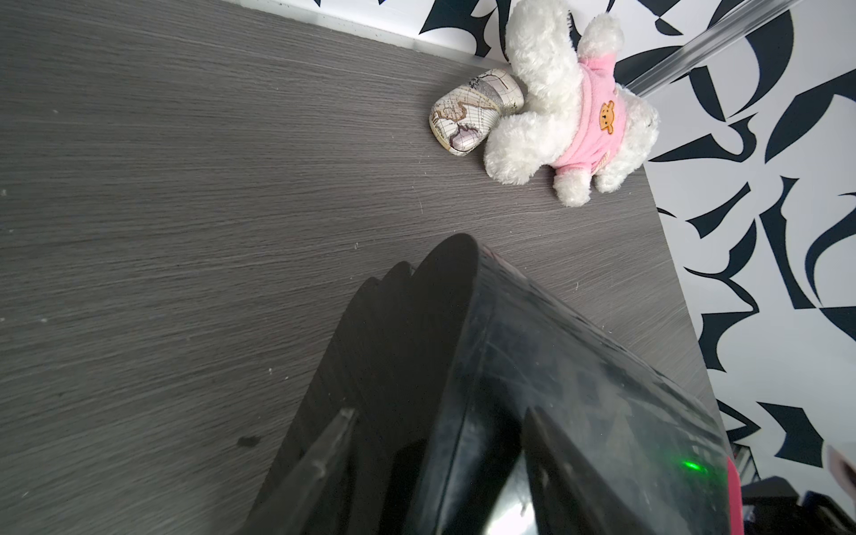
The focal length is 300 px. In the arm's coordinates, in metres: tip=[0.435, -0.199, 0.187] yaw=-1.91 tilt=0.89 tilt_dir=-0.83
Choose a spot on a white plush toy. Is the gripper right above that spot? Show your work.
White plush toy: at (584, 127)
Where the gripper would land: (436, 426)
Offset right in the image ≈ 0.276 m
Offset up in the image ≈ 0.280 m
Image right, in the arm's axes = (cos(yaw), sin(yaw)) = (cos(-1.91), sin(-1.91)) = (-0.333, -0.943)
Image up, in the arm's axes = (-sin(yaw), cos(yaw)) = (0.943, -0.333)
Move = offset right × image right + offset up × image up = 0.276 × (-0.333, -0.943) + 0.280 × (0.943, -0.333) = (0.172, -0.354) m
Target = tip + move = (0.435, -0.199) + (0.172, -0.354) = (0.607, -0.553) m
Distance to move = √(0.172² + (-0.354)²) = 0.394 m
Lined up (within 0.02 m)? 0.394 ≥ 0.02, so no
